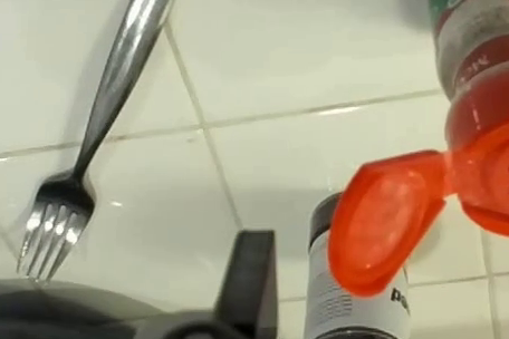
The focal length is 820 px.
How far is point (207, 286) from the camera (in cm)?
40.6
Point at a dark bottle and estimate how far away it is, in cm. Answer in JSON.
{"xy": [358, 326], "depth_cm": 30.5}
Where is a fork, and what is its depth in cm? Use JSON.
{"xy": [60, 212], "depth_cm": 36.7}
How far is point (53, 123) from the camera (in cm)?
34.7
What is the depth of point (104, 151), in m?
0.356
